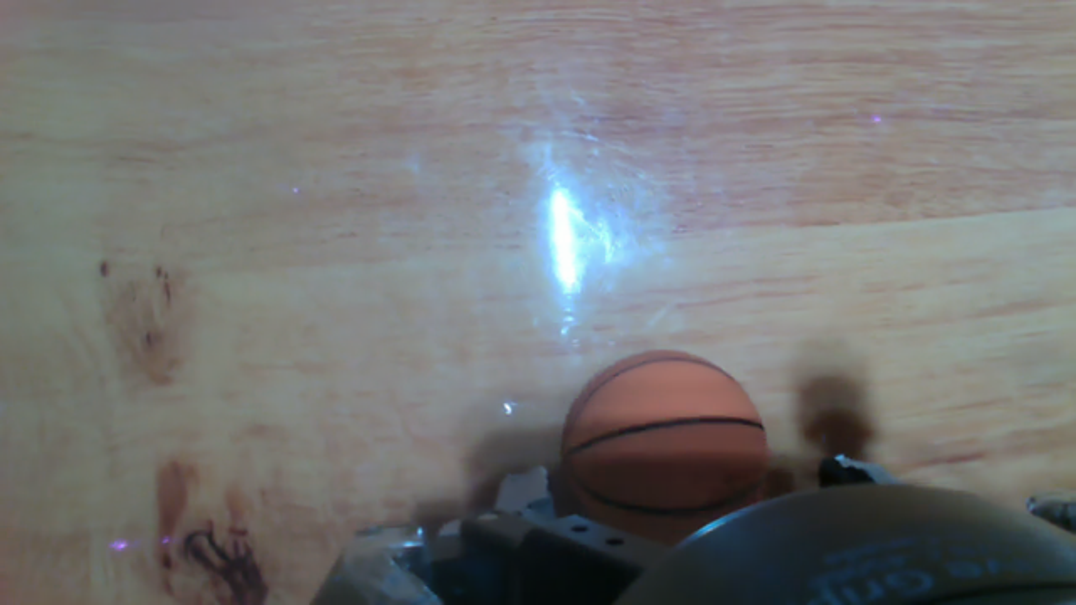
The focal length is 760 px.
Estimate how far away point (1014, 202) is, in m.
0.268
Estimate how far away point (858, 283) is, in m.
0.267
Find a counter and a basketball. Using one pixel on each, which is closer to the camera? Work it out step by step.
Counter: pixel (337, 200), depth ≈ 26.8 cm
Basketball: pixel (663, 441), depth ≈ 20.7 cm
Compare the depths: 20.7 < 26.8
Closer: basketball
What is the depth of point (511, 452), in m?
0.264
